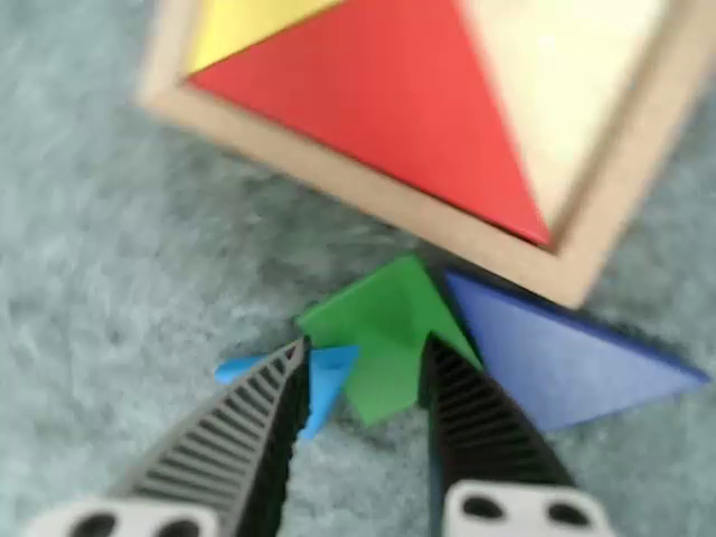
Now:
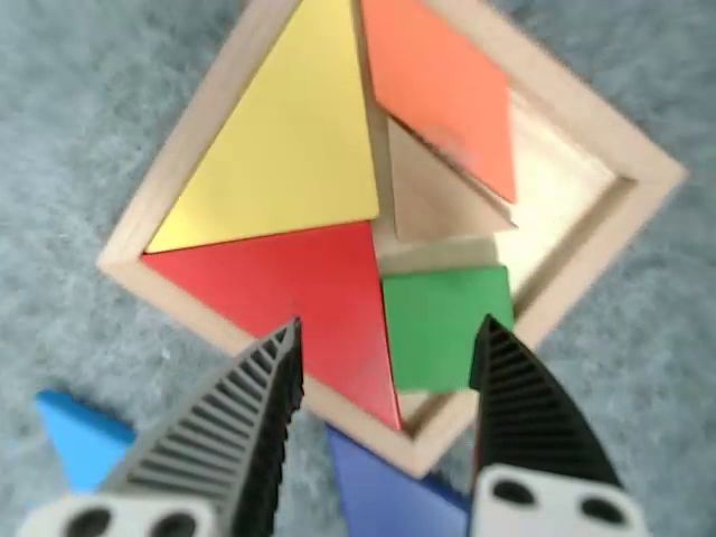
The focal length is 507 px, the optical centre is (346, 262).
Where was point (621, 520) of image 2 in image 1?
on the gripper
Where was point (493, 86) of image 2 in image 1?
out of view
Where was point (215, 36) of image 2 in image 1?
out of view
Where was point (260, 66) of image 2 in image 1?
out of view
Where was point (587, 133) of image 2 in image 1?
out of view
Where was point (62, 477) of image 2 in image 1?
[164, 386]
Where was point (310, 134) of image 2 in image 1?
out of view
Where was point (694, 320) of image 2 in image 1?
out of view
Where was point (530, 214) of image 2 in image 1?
out of view
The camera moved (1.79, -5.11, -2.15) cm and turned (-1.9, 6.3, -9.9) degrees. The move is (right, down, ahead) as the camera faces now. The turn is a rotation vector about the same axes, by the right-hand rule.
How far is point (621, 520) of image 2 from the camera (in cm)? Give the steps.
Match in image 1: it moves with the camera, so can't triangulate
Depth ≈ 6.8 cm
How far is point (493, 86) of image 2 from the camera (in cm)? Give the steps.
Match in image 1: out of view, so can't triangulate
Depth ≈ 12.1 cm
